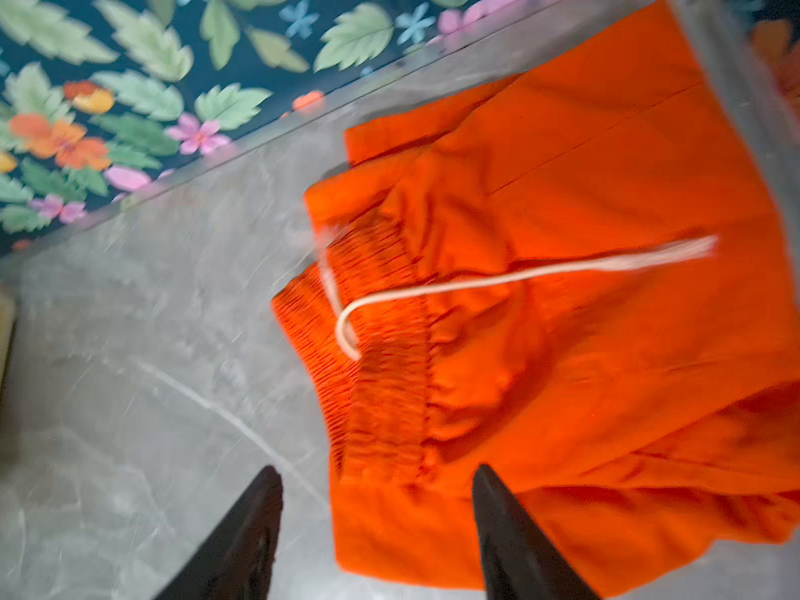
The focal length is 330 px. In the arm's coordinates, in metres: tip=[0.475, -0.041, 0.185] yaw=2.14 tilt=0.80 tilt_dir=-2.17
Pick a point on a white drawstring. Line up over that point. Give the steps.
White drawstring: at (695, 248)
Where the gripper would land: (443, 428)
Gap right in the image ≈ 0.142 m
Gap up in the image ≈ 0.092 m
Image right, in the arm's axes = (cos(yaw), sin(yaw)) = (cos(2.14), sin(2.14)) = (-0.539, 0.842)
Image up, in the arm's axes = (-sin(yaw), cos(yaw)) = (-0.842, -0.539)
Move = gap right × image right + gap up × image up = 0.142 × (-0.539, 0.842) + 0.092 × (-0.842, -0.539) = (-0.154, 0.070) m
New position = tip + move = (0.475, -0.041) + (-0.154, 0.070) = (0.321, 0.029) m
Length of the move = √((-0.154)² + 0.070²) = 0.169 m
Lined up before moving (within 0.02 m)? 0.169 ≥ 0.02, so no
